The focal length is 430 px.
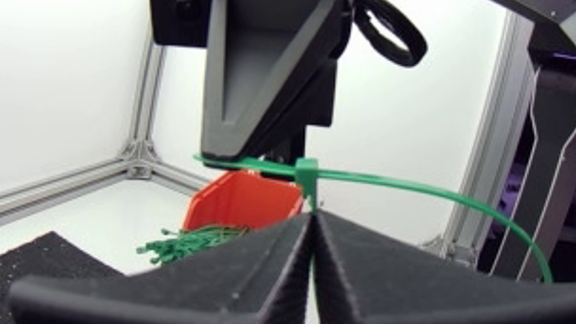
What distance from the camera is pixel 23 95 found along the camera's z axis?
0.615 metres

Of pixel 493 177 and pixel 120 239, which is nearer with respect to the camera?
pixel 120 239

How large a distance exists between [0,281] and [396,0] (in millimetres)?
798

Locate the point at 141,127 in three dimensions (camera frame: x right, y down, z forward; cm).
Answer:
(-33.3, -7.1, 93.4)

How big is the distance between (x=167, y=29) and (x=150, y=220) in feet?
2.032

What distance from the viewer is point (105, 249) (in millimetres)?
632

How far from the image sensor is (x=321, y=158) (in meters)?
0.857

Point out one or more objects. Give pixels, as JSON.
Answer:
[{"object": "tie", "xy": [429, 192]}]

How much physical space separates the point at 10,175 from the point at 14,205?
6.2cm

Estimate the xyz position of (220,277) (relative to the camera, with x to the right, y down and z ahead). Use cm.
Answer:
(-0.9, 1.6, 5.9)

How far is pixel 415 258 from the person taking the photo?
65mm

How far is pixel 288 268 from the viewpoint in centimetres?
6.7

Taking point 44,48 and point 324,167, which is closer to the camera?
point 44,48

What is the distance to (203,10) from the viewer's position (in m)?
0.197

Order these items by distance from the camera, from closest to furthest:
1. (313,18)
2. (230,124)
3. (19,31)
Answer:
1. (230,124)
2. (313,18)
3. (19,31)

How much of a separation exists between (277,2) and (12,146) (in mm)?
662

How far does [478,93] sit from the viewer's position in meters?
0.743

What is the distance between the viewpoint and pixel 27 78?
0.610 m
